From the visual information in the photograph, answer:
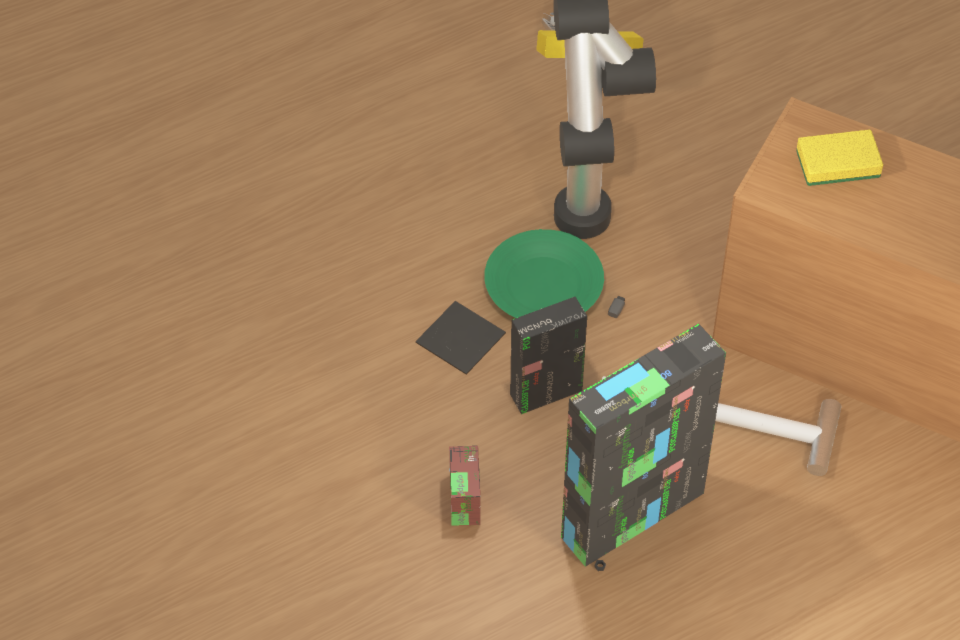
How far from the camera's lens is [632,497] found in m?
2.67

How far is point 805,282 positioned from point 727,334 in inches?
7.80

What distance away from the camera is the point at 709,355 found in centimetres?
253.5

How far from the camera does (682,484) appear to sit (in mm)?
2733

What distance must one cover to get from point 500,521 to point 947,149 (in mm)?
940

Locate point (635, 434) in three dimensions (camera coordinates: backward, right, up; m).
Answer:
(-2.544, 0.189, -0.139)

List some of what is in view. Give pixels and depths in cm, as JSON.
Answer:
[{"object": "box", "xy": [465, 485], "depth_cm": 272.2}]

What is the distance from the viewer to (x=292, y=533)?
276.2 centimetres

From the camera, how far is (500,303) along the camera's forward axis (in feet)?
9.72

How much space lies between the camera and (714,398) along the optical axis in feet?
8.56

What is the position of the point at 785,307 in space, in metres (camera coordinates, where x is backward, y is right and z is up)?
(-2.812, 0.410, 0.017)

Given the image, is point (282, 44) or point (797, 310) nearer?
point (797, 310)

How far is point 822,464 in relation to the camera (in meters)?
2.79

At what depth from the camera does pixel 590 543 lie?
105.84 inches

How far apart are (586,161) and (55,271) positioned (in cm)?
78.1

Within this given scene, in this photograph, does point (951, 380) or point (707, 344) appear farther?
point (951, 380)

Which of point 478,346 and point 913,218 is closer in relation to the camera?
point 913,218

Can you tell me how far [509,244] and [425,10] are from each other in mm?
509
